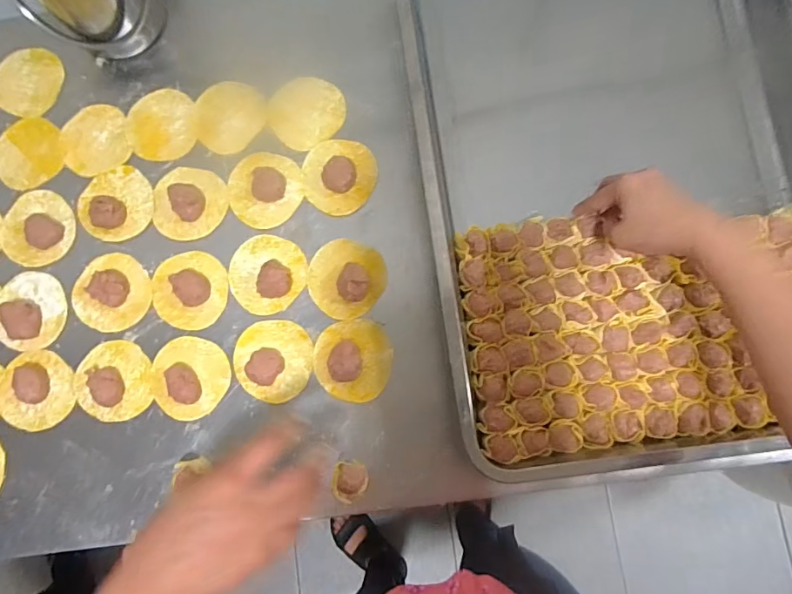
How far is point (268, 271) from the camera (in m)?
0.510
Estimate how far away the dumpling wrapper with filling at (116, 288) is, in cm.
52.0
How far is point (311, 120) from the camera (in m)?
0.545
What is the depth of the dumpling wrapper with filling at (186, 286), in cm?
51.6
